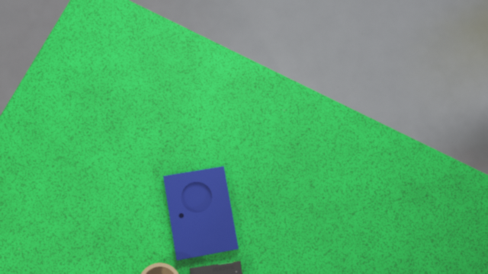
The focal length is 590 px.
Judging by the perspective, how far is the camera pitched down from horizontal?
Approximately 76 degrees.

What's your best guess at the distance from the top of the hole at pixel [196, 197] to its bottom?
Approximately 0.005 m.

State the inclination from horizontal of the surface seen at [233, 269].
Approximately 0 degrees.

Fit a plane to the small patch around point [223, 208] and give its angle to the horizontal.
Approximately 0 degrees.

